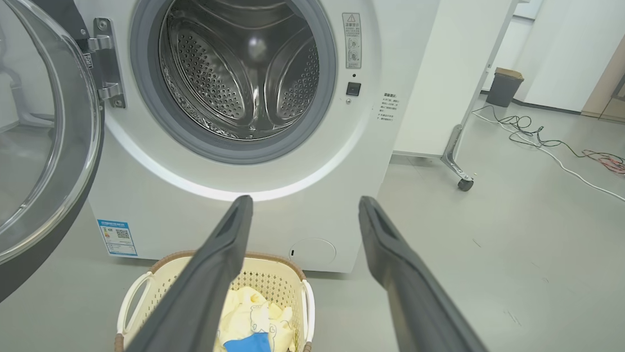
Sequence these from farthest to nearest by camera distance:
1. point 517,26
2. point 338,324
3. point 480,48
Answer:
point 517,26
point 480,48
point 338,324

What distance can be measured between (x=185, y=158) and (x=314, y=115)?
262mm

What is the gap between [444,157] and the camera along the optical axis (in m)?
1.334

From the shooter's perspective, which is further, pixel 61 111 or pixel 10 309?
pixel 10 309

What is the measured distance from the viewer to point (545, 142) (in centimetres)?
196.8

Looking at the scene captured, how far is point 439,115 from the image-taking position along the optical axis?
1.226 m

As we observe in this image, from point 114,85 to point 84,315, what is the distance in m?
0.469

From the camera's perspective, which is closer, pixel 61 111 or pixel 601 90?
pixel 61 111

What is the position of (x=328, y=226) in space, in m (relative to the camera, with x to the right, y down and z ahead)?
(0.031, 0.112, 0.608)

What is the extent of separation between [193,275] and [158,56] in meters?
0.499

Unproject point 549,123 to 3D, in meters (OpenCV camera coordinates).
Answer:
(2.185, -0.483, 2.523)

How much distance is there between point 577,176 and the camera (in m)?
1.516

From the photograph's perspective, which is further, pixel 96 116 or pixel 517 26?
pixel 517 26

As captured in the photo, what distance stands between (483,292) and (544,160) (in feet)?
4.415

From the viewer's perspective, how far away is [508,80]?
2771mm

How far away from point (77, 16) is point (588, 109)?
440.9cm

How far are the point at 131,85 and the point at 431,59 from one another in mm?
1056

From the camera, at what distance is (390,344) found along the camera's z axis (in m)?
0.579

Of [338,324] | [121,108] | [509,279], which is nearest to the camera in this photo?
[121,108]

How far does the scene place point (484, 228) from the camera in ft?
3.278

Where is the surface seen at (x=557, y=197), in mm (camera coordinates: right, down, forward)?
(1134, 100, 1278)

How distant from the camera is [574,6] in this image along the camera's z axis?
8.084ft

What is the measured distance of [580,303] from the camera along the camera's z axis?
75.9cm
